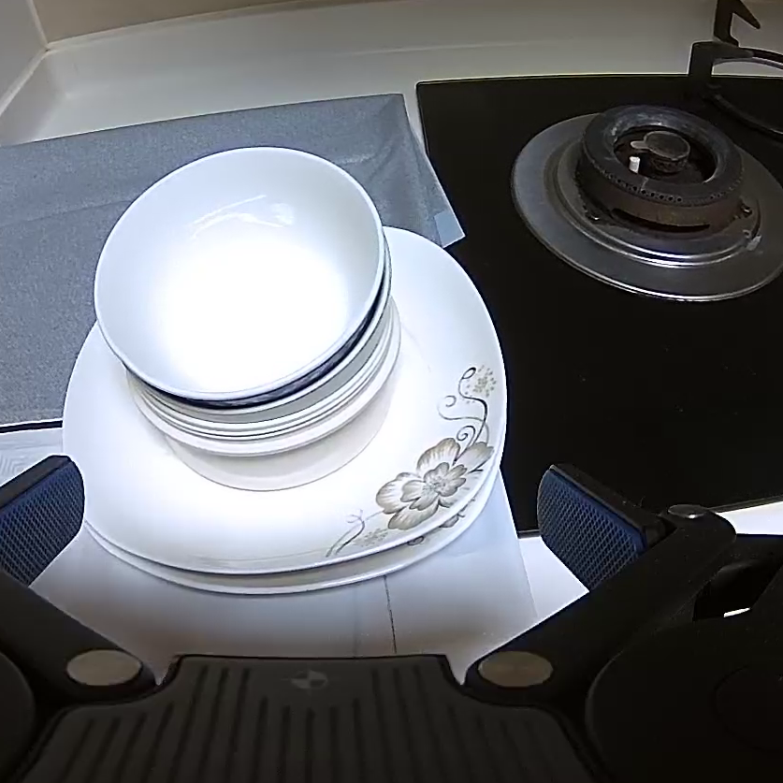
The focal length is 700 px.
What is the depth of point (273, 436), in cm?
27.0
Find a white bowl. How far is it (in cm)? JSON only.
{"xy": [237, 280], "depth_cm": 29.8}
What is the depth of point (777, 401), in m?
0.311
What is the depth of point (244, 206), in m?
0.302
